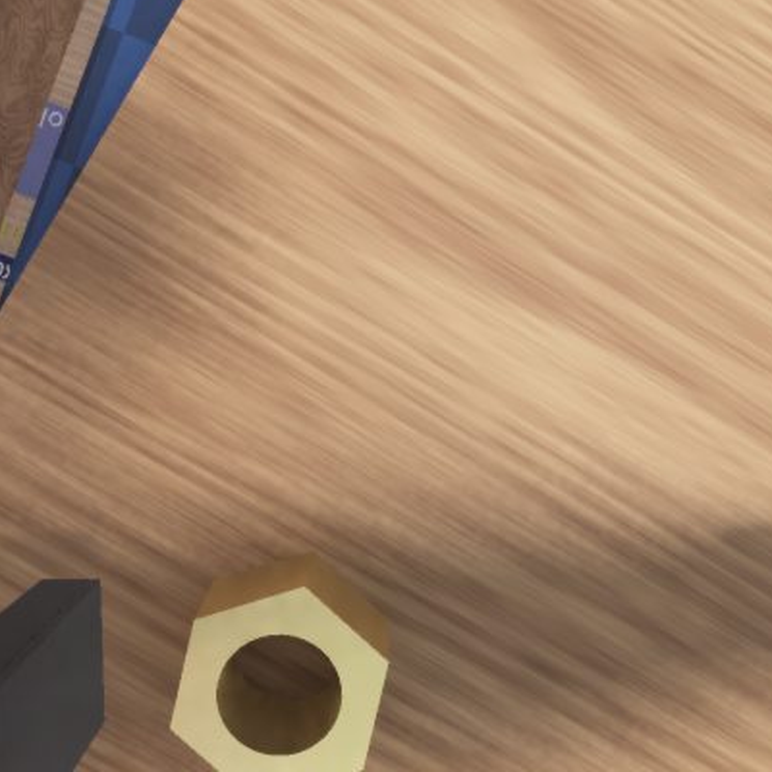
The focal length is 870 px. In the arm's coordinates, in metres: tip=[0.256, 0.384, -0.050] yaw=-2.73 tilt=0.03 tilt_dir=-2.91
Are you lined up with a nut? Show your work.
Nut: pixel (273, 724)
Going straight down, the gripper lands at: (457, 569)
Error right in the image ≈ -0.032 m
Error up in the image ≈ -0.024 m
Image right, in the arm's axes = (cos(yaw), sin(yaw)) = (cos(-2.73), sin(-2.73)) = (-0.916, -0.400)
Image up, in the arm's axes = (-sin(yaw), cos(yaw)) = (0.400, -0.916)
Move = error right × image right + error up × image up = -0.032 × (-0.916, -0.400) + (-0.024) × (0.400, -0.916) = (0.020, 0.035) m
Goal = tip + move = (0.256, 0.384) + (0.020, 0.035) = (0.276, 0.419) m
Length of the move = √(0.020² + 0.035²) = 0.040 m
Lined up (within 0.02 m)? 0.040 ≥ 0.02, so no
